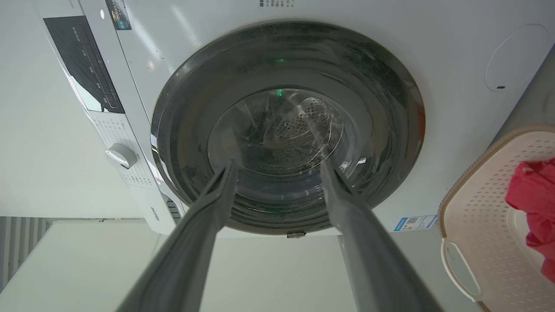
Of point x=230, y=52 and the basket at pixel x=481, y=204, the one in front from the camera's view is point x=230, y=52.
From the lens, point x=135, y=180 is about 477 mm away.
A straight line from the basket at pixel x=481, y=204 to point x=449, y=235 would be 95 mm long.
